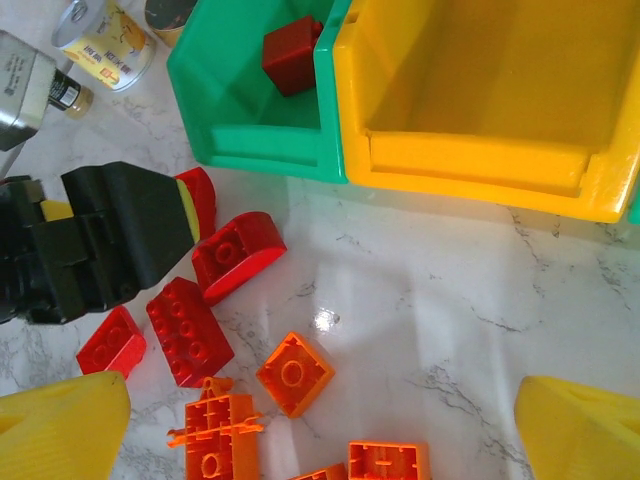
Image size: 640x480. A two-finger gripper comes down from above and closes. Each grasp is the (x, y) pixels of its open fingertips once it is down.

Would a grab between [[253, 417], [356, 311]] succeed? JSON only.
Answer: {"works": false, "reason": "blocked"}

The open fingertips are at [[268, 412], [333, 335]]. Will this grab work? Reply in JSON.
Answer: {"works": false, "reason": "blocked"}

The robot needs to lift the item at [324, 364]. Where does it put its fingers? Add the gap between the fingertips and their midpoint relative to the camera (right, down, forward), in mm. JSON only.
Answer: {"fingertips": [[274, 327], [342, 415]], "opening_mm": 62, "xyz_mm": [-8, 67, 211]}

